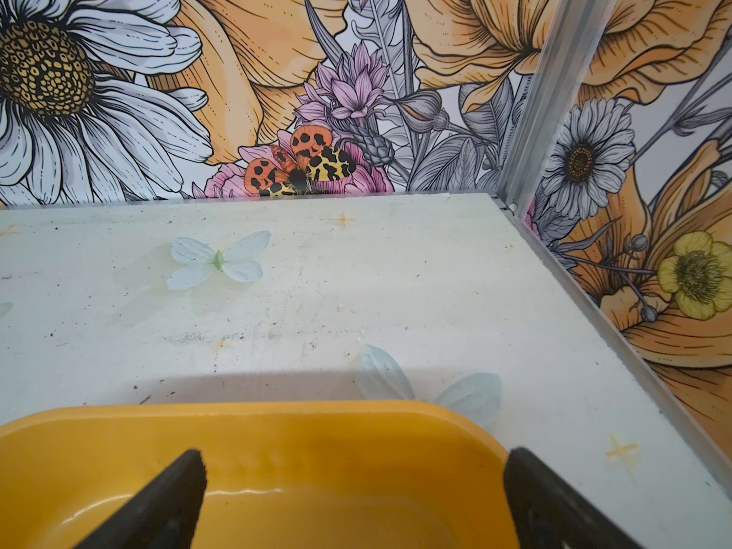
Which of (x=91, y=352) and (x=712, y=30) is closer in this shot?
(x=91, y=352)

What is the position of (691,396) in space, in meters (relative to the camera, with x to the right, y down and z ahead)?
(0.272, 0.096, 0.262)

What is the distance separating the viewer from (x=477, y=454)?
0.426ft

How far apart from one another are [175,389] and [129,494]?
63 mm

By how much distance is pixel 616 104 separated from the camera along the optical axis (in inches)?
12.96

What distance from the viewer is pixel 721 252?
0.245 metres

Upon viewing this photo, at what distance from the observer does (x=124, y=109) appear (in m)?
0.355

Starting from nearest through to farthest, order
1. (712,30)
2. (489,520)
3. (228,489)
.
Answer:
1. (489,520)
2. (228,489)
3. (712,30)

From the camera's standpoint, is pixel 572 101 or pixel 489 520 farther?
pixel 572 101

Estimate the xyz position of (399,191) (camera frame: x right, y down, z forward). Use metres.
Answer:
(0.048, -0.115, 0.469)

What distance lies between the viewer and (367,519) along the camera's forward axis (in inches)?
6.12

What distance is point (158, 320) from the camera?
9.84 inches

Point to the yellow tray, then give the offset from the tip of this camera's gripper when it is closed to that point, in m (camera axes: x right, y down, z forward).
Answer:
[233,413], offset (-0.054, 0.002, 0.038)

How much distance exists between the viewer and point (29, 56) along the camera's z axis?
316 millimetres

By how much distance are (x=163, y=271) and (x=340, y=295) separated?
0.177 meters

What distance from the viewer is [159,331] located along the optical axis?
243 mm

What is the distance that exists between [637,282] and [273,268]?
356mm

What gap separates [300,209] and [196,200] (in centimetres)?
15.3
